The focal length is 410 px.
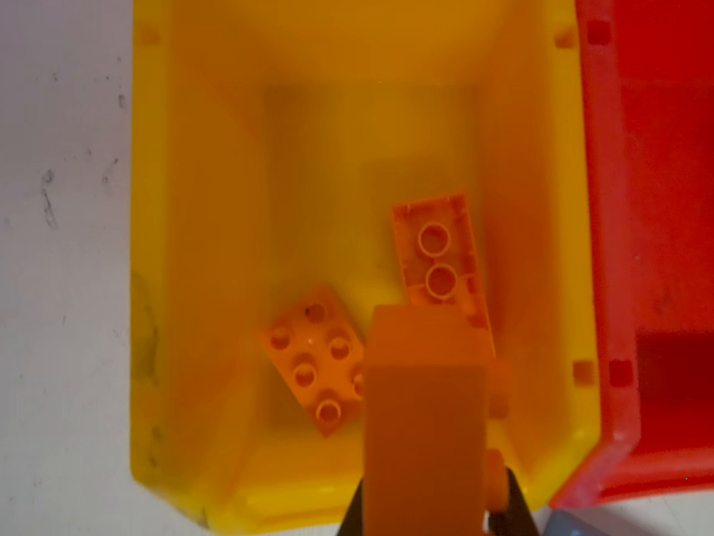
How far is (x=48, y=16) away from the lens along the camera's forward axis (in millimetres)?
205

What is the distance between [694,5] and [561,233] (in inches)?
4.01

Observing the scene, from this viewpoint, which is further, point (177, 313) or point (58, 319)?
point (58, 319)

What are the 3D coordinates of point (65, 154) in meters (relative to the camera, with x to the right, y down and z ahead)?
(-0.124, -0.046, 0.200)

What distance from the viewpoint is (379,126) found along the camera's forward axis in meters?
0.185

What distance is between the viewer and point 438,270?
0.535 feet

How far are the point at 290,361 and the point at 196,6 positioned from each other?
0.114 metres

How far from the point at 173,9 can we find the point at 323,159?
0.262 ft

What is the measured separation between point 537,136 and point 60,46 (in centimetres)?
20.9

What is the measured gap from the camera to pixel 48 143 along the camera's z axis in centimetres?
20.1

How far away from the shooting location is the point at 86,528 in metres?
0.191

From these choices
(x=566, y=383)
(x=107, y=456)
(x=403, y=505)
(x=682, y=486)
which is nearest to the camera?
(x=403, y=505)

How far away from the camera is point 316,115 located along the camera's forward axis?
18.8 cm

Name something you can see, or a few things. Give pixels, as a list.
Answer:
- orange brick (423, 416)

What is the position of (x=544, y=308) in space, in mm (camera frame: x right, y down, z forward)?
(58, 12, 119)

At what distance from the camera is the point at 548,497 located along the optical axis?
5.32 inches

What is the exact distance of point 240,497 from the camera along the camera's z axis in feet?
0.467

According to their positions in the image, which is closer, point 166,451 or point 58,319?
point 166,451
